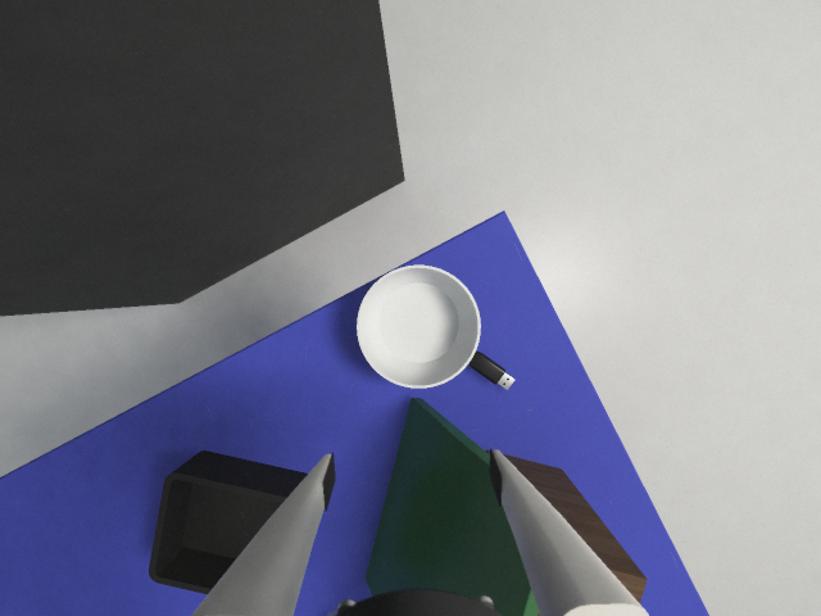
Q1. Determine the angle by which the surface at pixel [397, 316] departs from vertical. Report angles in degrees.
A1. 90

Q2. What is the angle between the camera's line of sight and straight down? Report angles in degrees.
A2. 4

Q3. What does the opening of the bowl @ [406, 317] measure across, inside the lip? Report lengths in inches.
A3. 3.7

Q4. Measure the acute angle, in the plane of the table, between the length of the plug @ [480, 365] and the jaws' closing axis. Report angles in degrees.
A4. 37

